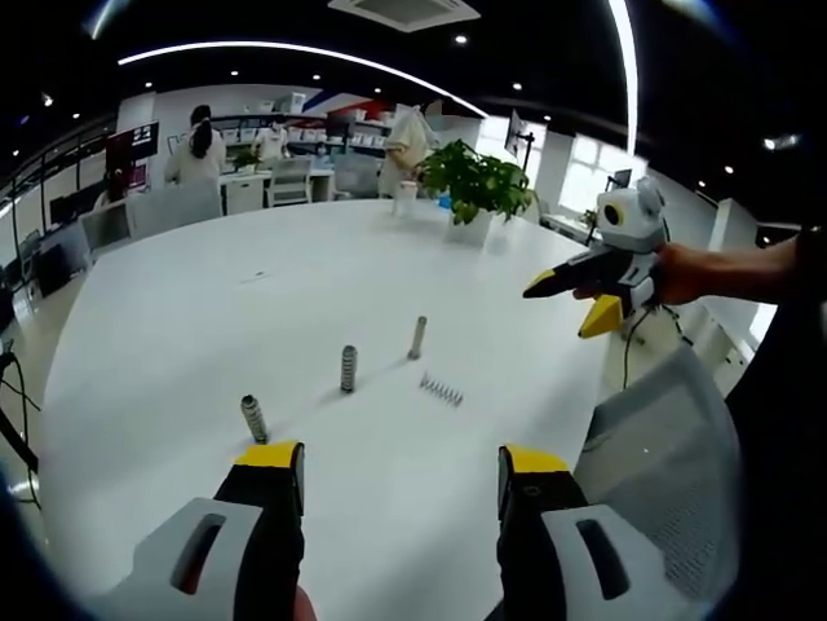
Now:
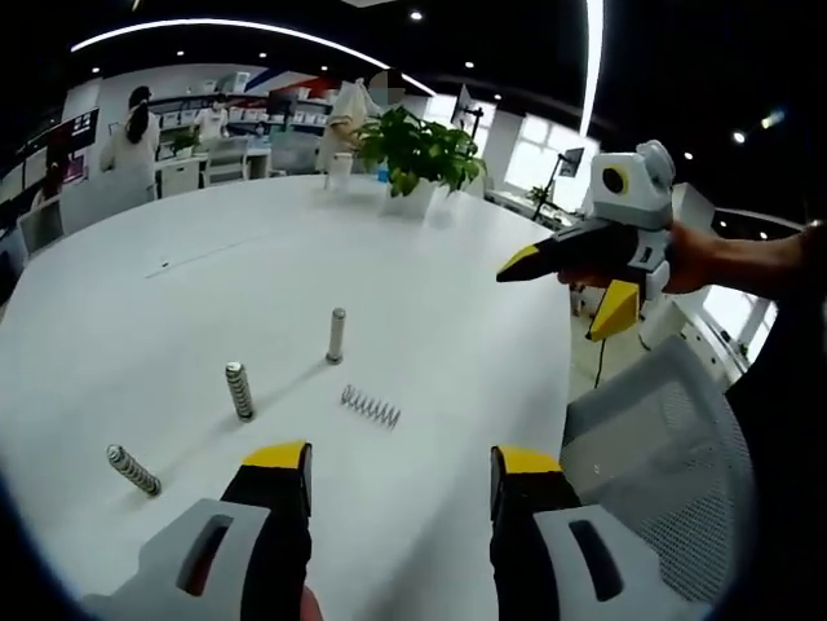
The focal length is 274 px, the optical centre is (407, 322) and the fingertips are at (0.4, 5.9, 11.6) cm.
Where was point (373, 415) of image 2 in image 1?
[443, 396]
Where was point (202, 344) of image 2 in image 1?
[292, 342]
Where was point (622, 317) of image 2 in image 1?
[604, 323]
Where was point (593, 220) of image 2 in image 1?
[602, 247]
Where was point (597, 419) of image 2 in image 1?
[618, 418]
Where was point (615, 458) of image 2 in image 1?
[635, 453]
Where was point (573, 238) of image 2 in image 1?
[583, 262]
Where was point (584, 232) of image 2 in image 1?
[592, 257]
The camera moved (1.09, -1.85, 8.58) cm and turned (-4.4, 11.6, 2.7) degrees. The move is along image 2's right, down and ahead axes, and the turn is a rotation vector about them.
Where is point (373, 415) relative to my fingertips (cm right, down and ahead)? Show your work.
Same point in image 1: (443, 396)
Lens distortion: small
Corrected for the turn = (443, 396) rotated by (4.4, -11.6, -2.7) degrees = (390, 373)
Disparity in y = 373 − 415 = -42 px
Pixels from centre = 373 − 322 = 51 px
Depth = (focal length × move down − pixels from centre × move ahead) / disparity = (274 × (-1.85) − 51 × 8.58) / (-42) = (-506.9 − 437.58) / (-42) = -944.48 / (-42) = 22.5 cm
Right of the camera ≈ -3.0 cm
Down from the camera ≈ 8.0 cm
From the fingertips = (right, down, depth) − fingertips = (-3.0, 8.0, 22.5) − (0.4, 5.9, 11.6) = (-3.4, 2.1, 10.9) cm
Would closing now pinch that exact spot? no
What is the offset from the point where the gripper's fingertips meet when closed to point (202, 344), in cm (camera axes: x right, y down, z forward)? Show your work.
Same point in image 1: (292, 342)
Lens distortion: too large to triangulate
Depth ≈ 22.4 cm
Right of the camera ≈ -21.2 cm
Down from the camera ≈ 2.3 cm
From the fingertips = (right, down, depth) − fingertips = (-21.2, 2.3, 22.4) − (0.4, 5.9, 11.6) = (-21.6, -3.6, 10.8) cm
Would closing now pinch that exact spot? no
